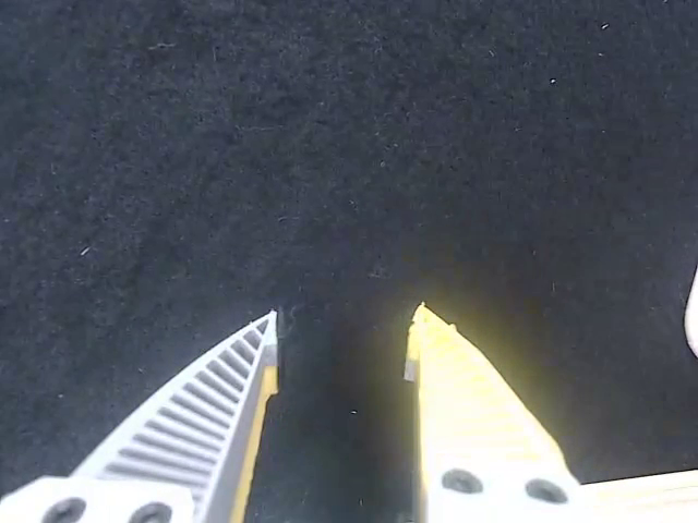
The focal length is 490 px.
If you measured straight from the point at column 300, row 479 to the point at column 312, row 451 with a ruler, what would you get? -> It's about 1.0 cm.
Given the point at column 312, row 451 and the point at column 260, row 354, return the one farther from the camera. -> I'd go with the point at column 312, row 451.
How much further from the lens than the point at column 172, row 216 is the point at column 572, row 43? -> Looks like 4.5 cm.
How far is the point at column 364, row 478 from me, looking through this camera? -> I'd say 16.8 cm.
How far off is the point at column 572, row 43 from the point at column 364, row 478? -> Approximately 19.1 cm.
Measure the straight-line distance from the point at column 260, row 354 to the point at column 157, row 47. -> About 11.6 cm.
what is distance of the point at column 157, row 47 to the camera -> Approximately 16.7 cm.
